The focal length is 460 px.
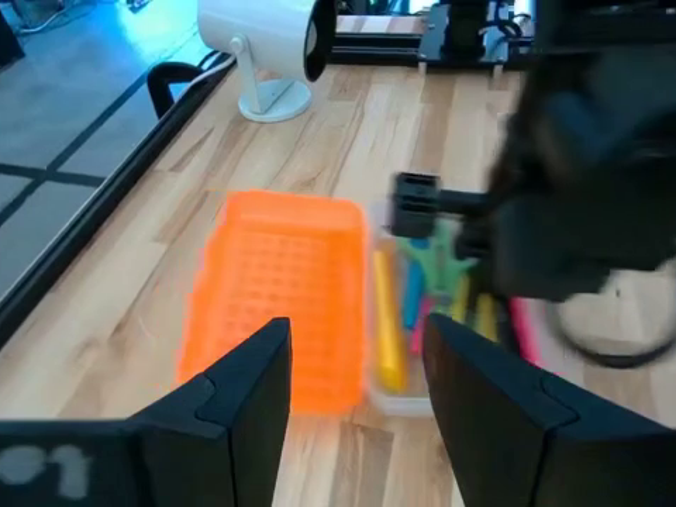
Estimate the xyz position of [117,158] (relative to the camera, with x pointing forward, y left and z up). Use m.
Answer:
(2.102, 1.038, 0.447)

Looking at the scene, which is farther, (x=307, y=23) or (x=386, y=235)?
(x=307, y=23)

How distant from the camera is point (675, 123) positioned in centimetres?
17.0

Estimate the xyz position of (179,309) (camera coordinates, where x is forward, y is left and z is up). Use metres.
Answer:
(0.417, 0.147, -0.052)

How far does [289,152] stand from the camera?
1.887ft

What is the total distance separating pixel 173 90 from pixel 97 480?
2.459ft

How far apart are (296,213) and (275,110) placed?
0.799 feet

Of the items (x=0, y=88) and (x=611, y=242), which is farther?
(x=0, y=88)

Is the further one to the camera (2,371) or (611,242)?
(2,371)

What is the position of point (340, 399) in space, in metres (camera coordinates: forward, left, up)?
(0.340, -0.001, -0.109)

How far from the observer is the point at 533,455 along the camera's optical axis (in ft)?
0.207

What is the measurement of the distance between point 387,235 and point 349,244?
0.048 metres

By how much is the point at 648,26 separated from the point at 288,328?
214mm

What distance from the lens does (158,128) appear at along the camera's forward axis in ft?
2.008

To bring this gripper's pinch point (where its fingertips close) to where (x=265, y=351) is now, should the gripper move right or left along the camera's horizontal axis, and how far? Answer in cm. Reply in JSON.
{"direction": "left", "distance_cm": 1.9}

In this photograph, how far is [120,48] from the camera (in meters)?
2.990

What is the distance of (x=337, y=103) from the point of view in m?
0.649

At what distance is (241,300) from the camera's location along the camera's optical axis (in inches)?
15.62

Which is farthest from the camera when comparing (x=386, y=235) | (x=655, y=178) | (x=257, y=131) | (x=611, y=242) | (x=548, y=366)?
(x=257, y=131)

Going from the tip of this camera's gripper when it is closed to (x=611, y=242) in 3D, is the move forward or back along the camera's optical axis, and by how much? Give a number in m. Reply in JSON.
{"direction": "forward", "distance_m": 0.099}

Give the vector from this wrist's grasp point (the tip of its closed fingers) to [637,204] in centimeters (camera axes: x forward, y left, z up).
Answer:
(8.2, -11.8, 4.0)

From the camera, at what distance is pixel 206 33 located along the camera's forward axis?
22.71 inches

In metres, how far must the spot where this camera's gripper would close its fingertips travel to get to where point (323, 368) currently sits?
0.254

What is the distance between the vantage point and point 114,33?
10.471ft

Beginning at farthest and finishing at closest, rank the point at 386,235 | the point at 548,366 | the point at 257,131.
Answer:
the point at 257,131, the point at 386,235, the point at 548,366

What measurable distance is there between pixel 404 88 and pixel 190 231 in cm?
38.0

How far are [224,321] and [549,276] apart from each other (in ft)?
0.833
